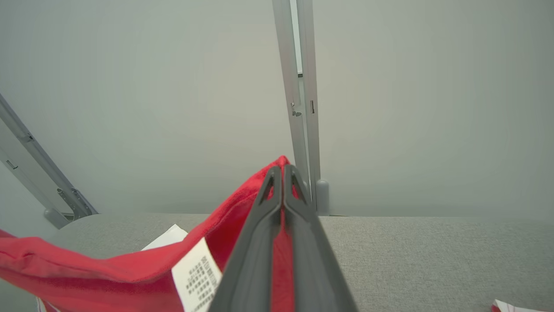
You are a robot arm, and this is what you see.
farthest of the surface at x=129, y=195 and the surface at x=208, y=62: surface at x=129, y=195
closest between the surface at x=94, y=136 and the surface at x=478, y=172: surface at x=478, y=172
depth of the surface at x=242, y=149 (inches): 27
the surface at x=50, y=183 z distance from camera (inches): 33
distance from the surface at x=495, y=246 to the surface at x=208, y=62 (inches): 27
